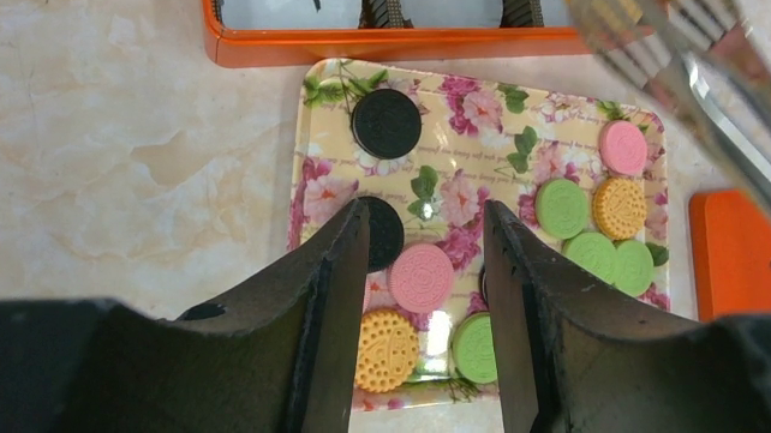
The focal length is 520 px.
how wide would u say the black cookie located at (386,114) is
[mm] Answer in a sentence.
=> I'd say 46 millimetres.
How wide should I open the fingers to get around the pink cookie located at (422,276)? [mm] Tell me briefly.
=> 44 millimetres or so.
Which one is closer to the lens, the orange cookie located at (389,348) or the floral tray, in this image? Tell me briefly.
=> Going with the orange cookie.
